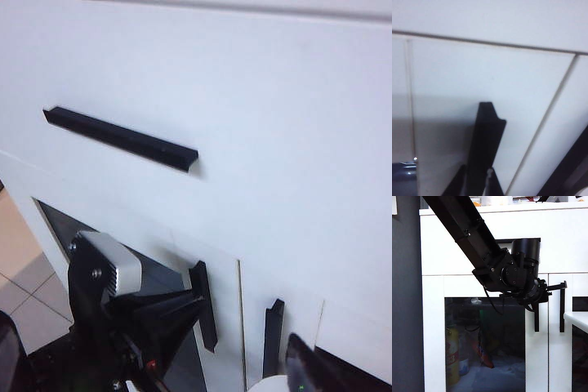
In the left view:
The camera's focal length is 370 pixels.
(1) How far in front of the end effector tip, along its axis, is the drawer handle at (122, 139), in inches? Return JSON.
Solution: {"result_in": 7.4}
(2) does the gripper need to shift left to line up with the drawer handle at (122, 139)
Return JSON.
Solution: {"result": true}
